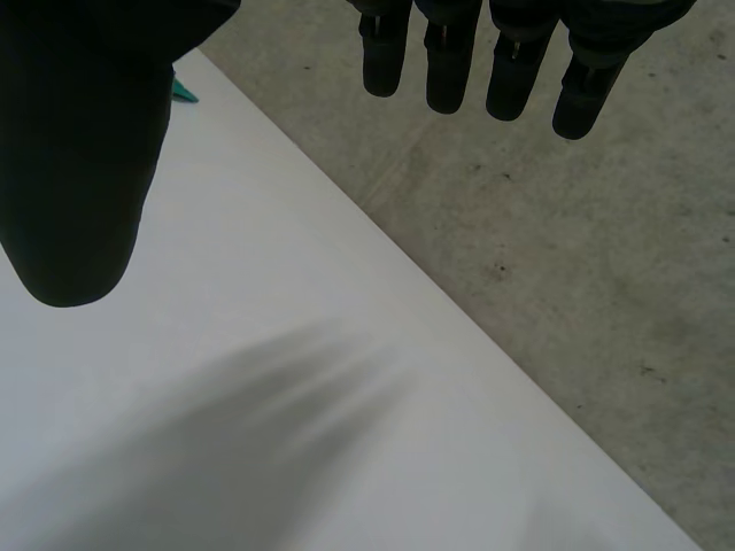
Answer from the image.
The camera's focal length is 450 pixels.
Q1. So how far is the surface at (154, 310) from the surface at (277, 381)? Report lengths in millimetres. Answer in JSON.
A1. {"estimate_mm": 86}

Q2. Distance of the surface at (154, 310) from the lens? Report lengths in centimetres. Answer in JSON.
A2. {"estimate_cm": 27.2}

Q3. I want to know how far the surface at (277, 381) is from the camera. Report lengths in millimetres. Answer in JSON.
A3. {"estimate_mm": 286}

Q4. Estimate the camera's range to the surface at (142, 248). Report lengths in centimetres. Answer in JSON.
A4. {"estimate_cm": 31.0}

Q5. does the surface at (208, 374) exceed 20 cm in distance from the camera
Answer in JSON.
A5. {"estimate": true}

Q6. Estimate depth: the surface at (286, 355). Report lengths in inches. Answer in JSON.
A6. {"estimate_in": 12.3}

